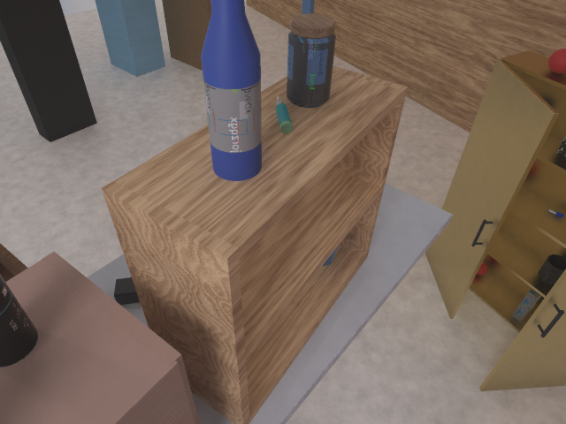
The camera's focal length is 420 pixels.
Q: what is distance of the marker seen at <283, 117> to the camera
In centimetres, please. Roughly is fine.
A: About 57 cm.
Q: what is distance of the charger seen at <126, 291> to the camera
In centimetres, please. Roughly is fine.
A: About 84 cm.
Q: what is distance of the jar seen at <310, 59> to the camera
In centimetres, please. Roughly is fine.
A: About 58 cm.
